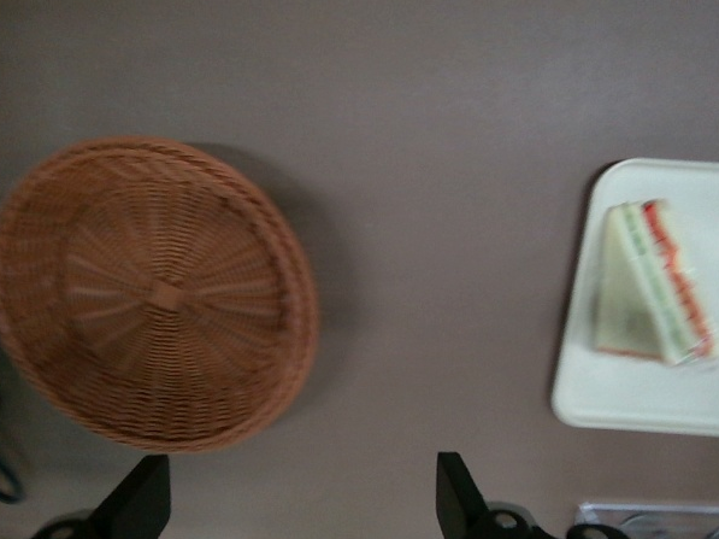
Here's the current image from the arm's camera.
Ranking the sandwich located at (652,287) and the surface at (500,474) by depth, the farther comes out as the surface at (500,474).
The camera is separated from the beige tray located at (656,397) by 0.46 m.
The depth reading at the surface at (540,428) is 0.48 m.
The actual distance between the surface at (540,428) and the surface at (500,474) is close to 0.07 m.
